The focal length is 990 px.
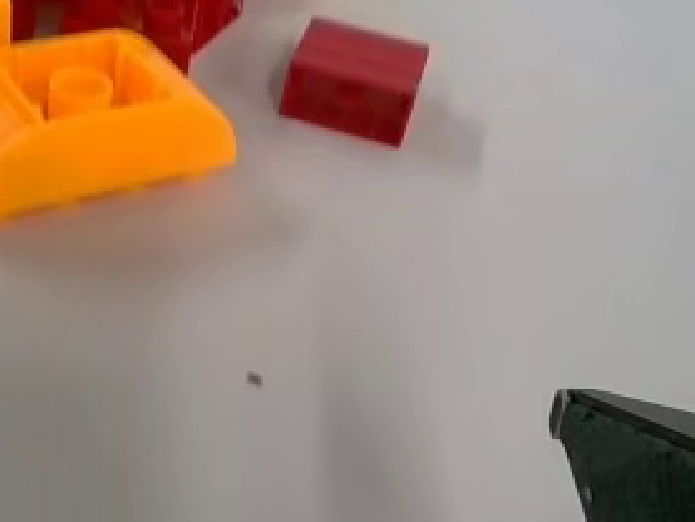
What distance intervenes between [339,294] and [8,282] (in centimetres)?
6.7

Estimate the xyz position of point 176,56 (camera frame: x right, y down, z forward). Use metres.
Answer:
(-0.041, -0.049, 0.241)

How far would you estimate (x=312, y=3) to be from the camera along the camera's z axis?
0.989 ft

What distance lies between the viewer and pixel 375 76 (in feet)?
0.798

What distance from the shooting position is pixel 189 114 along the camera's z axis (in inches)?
8.06

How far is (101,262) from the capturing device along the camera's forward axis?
19.8 centimetres

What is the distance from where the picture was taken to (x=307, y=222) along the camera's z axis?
8.73 inches

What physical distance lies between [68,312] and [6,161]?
31 mm

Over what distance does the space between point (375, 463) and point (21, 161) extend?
0.087 metres

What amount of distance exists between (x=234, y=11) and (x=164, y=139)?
0.084 metres

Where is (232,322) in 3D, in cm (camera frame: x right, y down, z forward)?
(-2.3, 1.2, 19.2)

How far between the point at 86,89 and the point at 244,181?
4.3 cm

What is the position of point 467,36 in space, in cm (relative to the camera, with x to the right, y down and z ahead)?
(3.4, -6.5, 30.7)

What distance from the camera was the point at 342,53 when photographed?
248 mm

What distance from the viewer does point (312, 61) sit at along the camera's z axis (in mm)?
242

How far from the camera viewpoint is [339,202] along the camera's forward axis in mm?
230

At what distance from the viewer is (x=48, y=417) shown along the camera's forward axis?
0.534 ft

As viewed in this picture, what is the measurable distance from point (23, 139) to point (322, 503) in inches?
3.43
